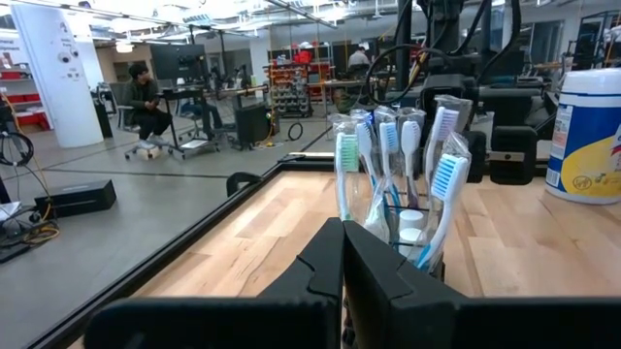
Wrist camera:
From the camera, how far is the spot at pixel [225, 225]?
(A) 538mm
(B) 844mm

A

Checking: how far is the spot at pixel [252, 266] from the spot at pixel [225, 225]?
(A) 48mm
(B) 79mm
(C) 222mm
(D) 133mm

D

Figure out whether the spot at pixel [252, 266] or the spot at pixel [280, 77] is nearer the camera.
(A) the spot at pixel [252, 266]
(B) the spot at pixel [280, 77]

A

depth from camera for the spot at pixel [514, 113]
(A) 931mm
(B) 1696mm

A

